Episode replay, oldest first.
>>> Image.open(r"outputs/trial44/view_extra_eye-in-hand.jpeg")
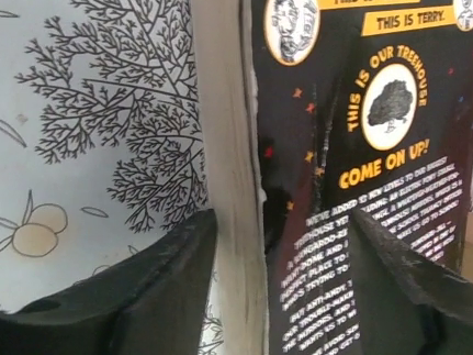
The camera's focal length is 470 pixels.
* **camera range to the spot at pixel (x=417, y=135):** 17cm
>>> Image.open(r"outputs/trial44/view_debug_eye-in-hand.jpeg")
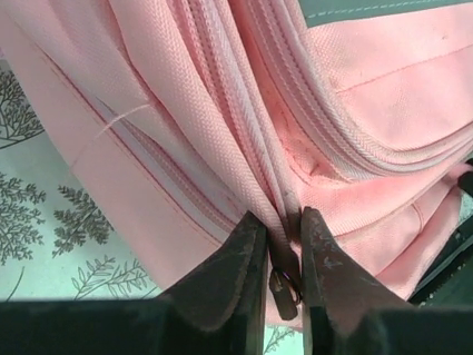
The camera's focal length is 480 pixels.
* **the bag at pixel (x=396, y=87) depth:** 17cm
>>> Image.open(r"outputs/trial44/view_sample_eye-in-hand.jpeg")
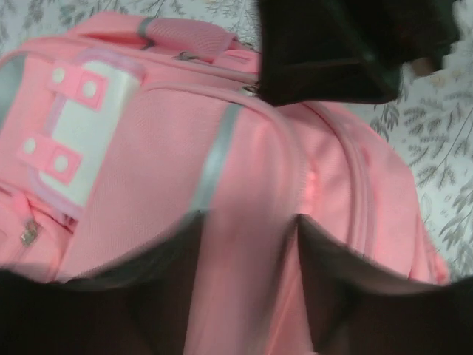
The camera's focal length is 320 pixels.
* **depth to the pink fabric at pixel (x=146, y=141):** 21cm
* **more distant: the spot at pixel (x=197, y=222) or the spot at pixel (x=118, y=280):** the spot at pixel (x=197, y=222)
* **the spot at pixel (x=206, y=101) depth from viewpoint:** 19cm
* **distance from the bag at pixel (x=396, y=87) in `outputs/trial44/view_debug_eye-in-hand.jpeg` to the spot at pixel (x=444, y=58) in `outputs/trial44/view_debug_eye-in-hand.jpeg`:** 3cm
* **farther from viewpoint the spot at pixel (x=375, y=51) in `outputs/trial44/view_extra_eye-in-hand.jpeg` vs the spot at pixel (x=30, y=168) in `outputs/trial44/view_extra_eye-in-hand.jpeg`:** the spot at pixel (x=375, y=51) in `outputs/trial44/view_extra_eye-in-hand.jpeg`
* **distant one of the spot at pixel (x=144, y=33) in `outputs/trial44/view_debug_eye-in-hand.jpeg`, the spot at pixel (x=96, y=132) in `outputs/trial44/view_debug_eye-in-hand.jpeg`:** the spot at pixel (x=96, y=132) in `outputs/trial44/view_debug_eye-in-hand.jpeg`
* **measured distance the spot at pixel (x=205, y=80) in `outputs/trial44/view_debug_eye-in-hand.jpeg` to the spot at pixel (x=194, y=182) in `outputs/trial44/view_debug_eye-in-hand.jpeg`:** 3cm
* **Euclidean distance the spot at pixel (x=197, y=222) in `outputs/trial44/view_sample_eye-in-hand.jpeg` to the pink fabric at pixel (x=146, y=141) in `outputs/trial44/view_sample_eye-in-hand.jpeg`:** 10cm
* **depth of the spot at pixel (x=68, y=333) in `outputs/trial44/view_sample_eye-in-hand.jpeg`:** 5cm
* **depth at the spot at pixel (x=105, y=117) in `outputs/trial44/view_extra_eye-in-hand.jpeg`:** 13cm
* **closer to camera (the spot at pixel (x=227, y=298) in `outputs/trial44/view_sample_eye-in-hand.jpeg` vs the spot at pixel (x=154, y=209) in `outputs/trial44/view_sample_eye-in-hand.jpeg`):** the spot at pixel (x=227, y=298) in `outputs/trial44/view_sample_eye-in-hand.jpeg`
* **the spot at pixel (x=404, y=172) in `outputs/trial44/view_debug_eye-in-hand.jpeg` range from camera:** 17cm
